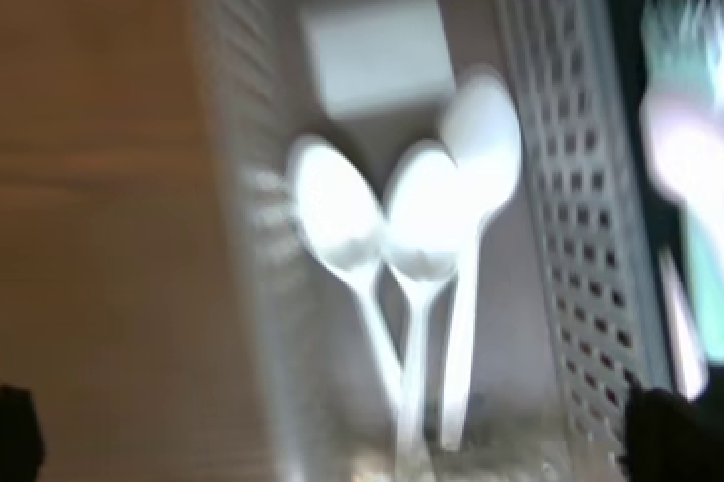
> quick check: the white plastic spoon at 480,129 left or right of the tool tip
right
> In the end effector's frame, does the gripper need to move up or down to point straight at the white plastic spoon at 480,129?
down
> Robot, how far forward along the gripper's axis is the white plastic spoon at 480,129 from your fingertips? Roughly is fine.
0.20 m
